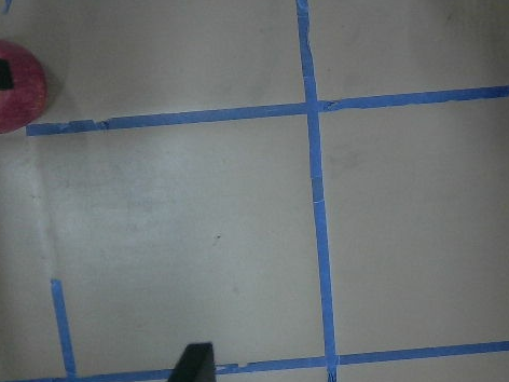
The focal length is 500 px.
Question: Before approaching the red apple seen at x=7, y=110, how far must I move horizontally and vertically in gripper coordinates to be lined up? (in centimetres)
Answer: Left by 25.6 cm / up by 7.8 cm.

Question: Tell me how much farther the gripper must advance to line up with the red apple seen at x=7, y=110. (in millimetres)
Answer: Roughly 229 mm.

